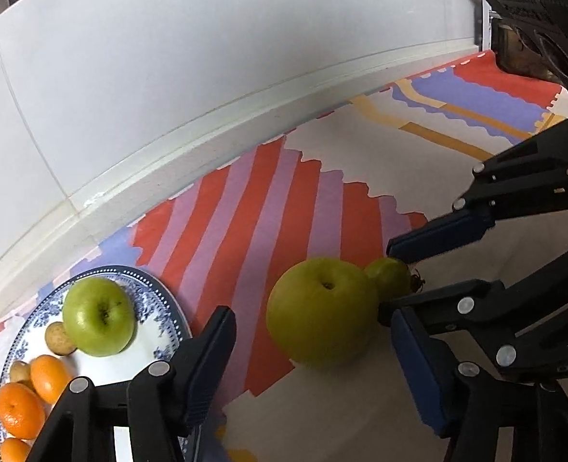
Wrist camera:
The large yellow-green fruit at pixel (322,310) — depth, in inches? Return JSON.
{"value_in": 4.3}
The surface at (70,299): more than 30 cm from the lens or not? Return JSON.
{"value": false}
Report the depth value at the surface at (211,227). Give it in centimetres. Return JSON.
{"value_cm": 23.1}
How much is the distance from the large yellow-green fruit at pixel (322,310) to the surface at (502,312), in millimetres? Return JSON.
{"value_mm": 66}
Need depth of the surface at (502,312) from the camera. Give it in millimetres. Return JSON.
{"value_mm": 76}
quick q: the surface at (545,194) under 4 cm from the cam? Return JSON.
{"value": false}
